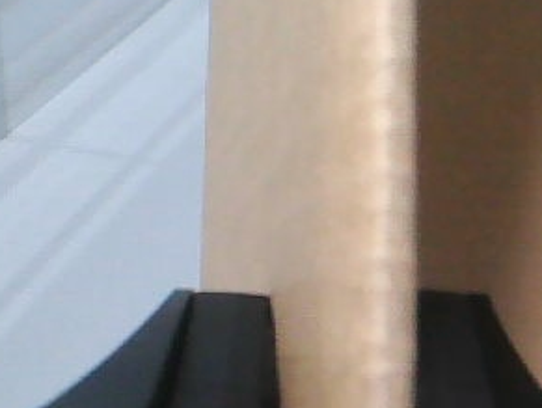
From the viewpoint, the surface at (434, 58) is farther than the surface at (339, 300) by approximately 253 mm.
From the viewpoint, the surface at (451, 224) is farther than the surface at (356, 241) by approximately 241 mm.
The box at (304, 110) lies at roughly 110 mm from the camera.
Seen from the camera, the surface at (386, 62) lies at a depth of 89 mm.
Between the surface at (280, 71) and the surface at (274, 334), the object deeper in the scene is the surface at (280, 71).
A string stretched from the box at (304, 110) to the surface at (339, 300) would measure 29 mm.
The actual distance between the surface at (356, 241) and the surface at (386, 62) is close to 18 mm.
